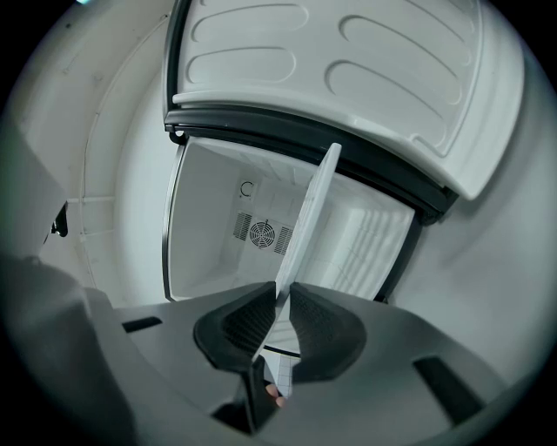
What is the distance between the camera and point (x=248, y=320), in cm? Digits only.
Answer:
7.4
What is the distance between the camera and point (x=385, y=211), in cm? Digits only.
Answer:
21.3
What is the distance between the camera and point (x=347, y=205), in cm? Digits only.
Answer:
35.0
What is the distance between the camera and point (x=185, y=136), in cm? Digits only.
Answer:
19.4
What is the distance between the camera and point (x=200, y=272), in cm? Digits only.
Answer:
35.6
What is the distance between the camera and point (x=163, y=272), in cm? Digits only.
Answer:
24.1
